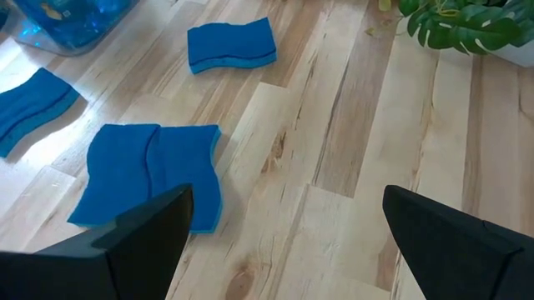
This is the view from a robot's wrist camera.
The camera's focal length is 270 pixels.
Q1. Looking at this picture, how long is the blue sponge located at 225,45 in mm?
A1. 105

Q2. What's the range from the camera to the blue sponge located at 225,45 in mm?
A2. 325

